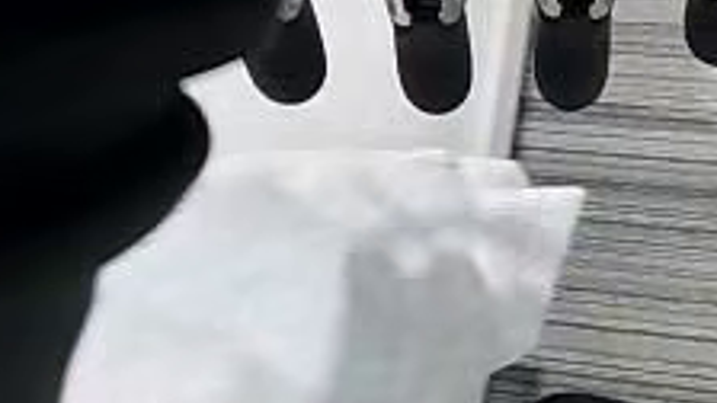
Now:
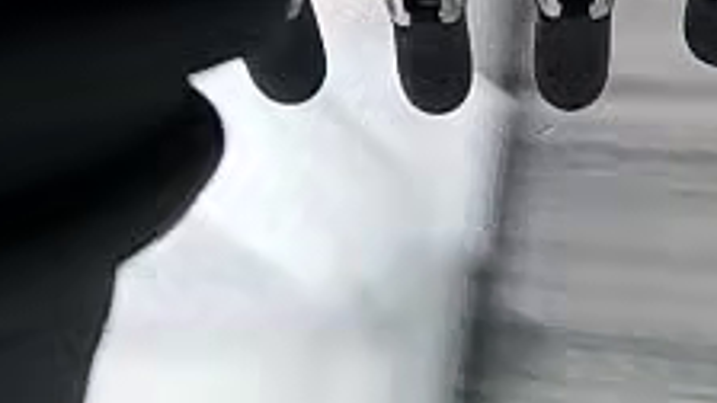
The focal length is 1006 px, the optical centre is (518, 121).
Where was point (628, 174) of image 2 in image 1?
[627, 201]
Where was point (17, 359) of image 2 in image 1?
on the gripper
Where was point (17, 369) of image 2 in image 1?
on the gripper
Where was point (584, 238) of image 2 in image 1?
[580, 267]
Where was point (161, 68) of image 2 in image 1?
on the gripper
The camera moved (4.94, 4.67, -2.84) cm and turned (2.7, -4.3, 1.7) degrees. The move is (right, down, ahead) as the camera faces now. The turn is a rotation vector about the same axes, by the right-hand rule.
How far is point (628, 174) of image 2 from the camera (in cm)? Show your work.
In image 1: (627, 201)
Lens distortion: small
Without the rotation = (627, 201) rotated by (-2.7, 4.3, -1.7) degrees = (708, 246)
Shift in x = 708 - 628 = 80 px
Pixels from centre = 708 - 518 = 190 px
Depth = (focal length × move right - pixels from centre × move ahead) / shift = (1006 × 4.94 - 190 × (-2.84)) / 80 = (4969.64 - (-539.6)) / 80 = 5509.24 / 80 = 68.9 cm
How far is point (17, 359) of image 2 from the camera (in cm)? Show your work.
In image 1: it moves with the camera, so can't triangulate
Estimated depth ≈ 6.1 cm
